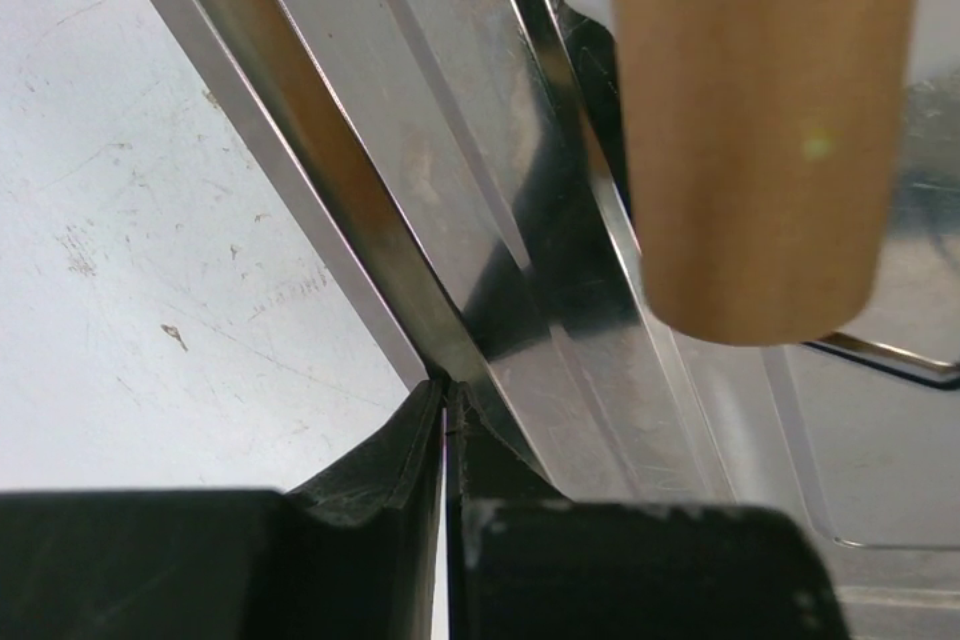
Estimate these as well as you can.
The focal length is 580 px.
> How far sideways must you move the gripper to be aligned with the wooden rolling pin near (763, 79)?
[a] right by 3.5 centimetres [b] left by 3.5 centimetres
a
